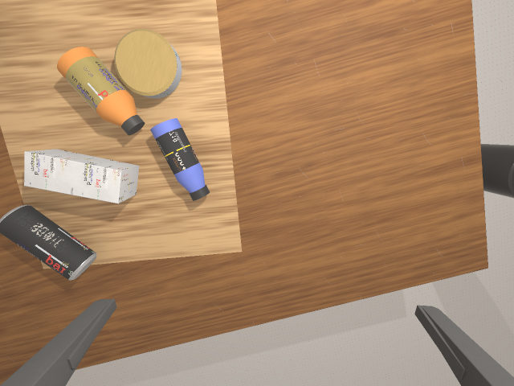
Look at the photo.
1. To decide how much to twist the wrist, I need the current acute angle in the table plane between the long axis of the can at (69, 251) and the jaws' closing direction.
Approx. 42 deg.
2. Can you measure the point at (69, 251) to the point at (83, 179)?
Approx. 12.8 centimetres.
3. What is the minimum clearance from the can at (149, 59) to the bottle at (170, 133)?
Approx. 3.8 centimetres.
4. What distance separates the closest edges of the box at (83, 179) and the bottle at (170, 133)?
Approx. 5.2 centimetres.
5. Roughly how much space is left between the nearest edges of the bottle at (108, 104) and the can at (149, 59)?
Approx. 0.5 centimetres.
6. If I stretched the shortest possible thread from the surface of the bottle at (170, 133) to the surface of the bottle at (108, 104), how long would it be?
Approx. 1.4 centimetres.
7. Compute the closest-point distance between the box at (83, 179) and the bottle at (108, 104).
Approx. 4.7 centimetres.
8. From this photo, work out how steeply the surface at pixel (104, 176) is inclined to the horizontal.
Approx. 0 deg.
